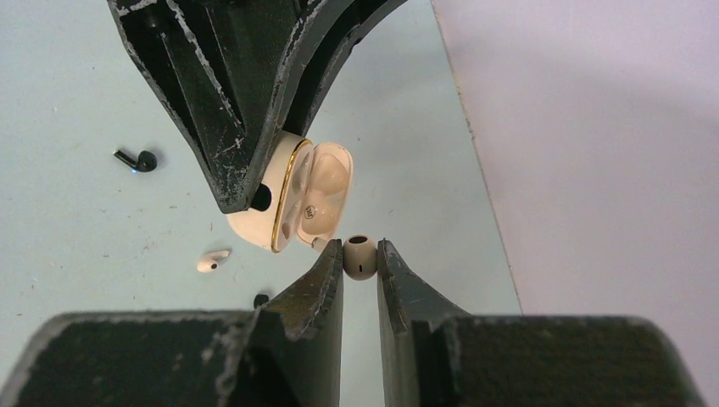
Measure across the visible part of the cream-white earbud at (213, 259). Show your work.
Actual size ≈ 3.2 cm
Opposite edges: (196, 268), (229, 252)
Apparent size = √((229 − 196)² + (268 − 252)²) = 37 px
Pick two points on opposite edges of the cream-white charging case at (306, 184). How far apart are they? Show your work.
Actual size ≈ 5.6 cm
Opposite edges: (265, 248), (334, 143)
Apparent size = √((334 − 265)² + (248 − 143)²) = 126 px
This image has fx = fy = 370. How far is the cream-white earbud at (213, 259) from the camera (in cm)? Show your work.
Depth = focal length × actual size / apparent size = 370 × 3.2 / 37 = 32.0 cm
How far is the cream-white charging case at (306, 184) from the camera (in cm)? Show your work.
Depth = focal length × actual size / apparent size = 370 × 5.6 / 126 = 16.4 cm
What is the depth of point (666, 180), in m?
0.485
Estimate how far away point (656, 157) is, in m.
0.483
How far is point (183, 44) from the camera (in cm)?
12.6
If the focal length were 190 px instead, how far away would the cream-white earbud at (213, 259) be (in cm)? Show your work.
Depth = focal length × actual size / apparent size = 190 × 3.2 / 37 = 16.4 cm
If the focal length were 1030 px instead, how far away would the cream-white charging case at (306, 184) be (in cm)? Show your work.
Depth = focal length × actual size / apparent size = 1030 × 5.6 / 126 = 45.8 cm
